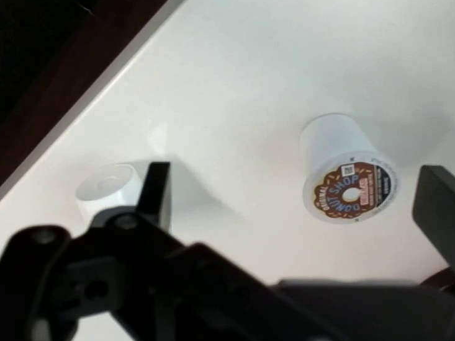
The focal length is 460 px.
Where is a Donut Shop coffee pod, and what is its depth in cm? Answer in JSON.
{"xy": [351, 179], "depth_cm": 22.7}
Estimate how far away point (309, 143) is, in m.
0.25
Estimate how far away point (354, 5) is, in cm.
22.5
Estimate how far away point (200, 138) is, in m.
0.27
